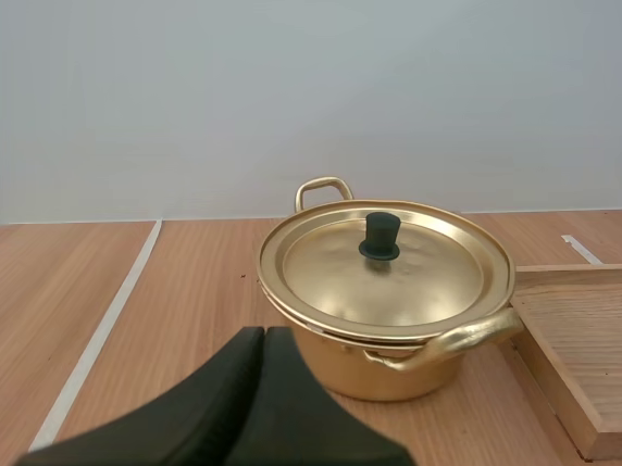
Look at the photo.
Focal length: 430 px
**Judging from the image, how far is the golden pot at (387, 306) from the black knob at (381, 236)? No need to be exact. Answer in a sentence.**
The golden pot at (387, 306) and the black knob at (381, 236) sit about 49 mm from each other.

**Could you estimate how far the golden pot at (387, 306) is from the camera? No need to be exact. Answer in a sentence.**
The distance from the camera to the golden pot at (387, 306) is 242 mm.

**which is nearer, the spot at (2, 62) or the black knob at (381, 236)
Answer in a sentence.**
When the spot at (2, 62) and the black knob at (381, 236) are compared by distance to the camera, the closer is the black knob at (381, 236).

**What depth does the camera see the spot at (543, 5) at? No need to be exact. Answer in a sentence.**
Looking through the camera, the spot at (543, 5) is about 394 mm away.

